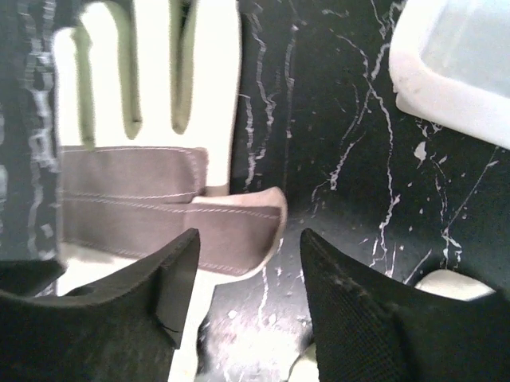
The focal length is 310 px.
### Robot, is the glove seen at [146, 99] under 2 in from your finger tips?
No

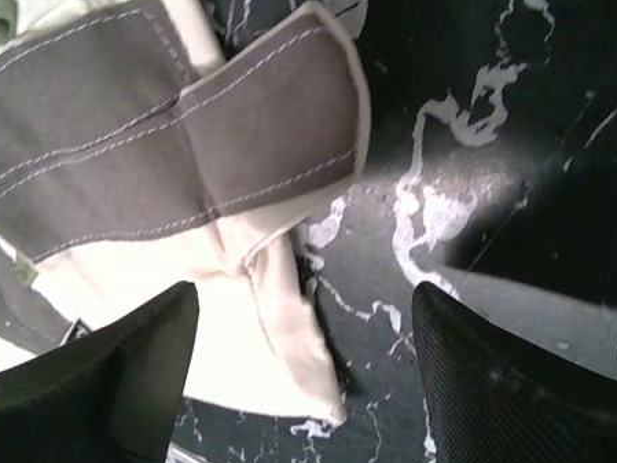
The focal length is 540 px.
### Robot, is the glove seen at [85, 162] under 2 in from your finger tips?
No

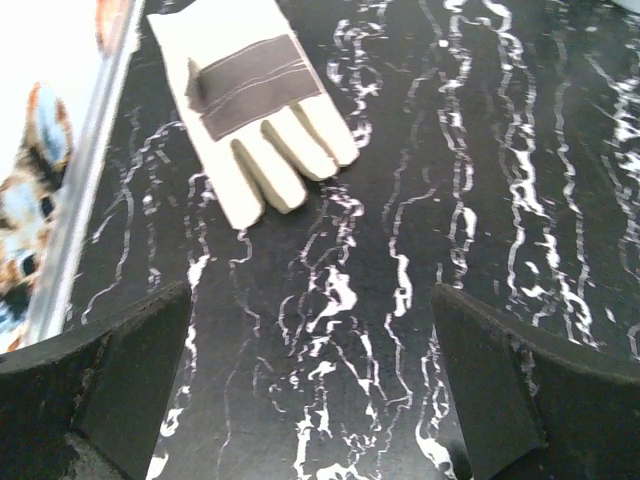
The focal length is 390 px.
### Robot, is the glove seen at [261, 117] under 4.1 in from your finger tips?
No

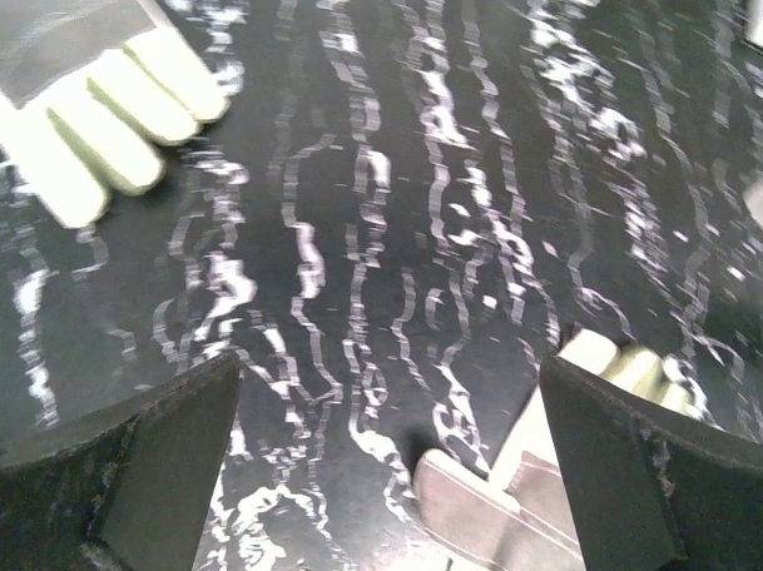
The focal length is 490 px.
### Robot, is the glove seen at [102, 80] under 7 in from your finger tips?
No

